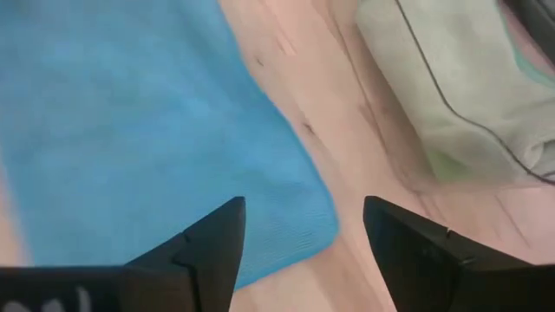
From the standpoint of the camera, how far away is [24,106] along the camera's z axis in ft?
0.689

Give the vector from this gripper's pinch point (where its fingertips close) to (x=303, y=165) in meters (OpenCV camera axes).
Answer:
(0.009, -0.012, 0.125)

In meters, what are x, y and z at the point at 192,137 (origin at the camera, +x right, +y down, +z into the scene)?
(-0.069, -0.016, 0.225)

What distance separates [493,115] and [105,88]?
30.5cm

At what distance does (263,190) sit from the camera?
22.3 cm

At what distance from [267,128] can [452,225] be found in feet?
0.592

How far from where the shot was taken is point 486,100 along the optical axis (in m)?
0.227

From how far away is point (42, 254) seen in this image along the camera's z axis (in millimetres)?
186

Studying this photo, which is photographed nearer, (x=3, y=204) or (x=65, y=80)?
(x=3, y=204)

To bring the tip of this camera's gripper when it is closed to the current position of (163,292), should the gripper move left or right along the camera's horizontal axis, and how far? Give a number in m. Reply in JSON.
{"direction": "left", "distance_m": 0.029}

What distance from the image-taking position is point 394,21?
0.805ft

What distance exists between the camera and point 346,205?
0.231 metres

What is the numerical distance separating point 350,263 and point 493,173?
0.116 m

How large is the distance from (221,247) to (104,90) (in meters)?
0.209

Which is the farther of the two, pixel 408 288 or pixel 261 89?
pixel 261 89

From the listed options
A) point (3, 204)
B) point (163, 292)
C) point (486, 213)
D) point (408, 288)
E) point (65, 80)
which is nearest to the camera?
point (163, 292)

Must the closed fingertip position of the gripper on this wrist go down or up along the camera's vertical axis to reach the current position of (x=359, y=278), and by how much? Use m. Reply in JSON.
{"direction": "down", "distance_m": 0.075}

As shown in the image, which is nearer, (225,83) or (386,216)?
(386,216)

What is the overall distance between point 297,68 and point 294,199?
121mm

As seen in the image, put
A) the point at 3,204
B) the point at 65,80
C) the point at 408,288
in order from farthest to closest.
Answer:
the point at 65,80
the point at 3,204
the point at 408,288

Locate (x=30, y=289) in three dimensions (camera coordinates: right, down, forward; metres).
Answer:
(-0.032, 0.017, 0.036)

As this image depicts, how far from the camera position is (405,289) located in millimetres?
79

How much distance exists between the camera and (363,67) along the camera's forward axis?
0.271m

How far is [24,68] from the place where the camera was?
21.8cm

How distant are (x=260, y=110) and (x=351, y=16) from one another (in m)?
0.144

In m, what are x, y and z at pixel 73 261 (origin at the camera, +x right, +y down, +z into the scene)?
(-0.138, 0.070, 0.188)

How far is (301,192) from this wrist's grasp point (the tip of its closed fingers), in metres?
0.119
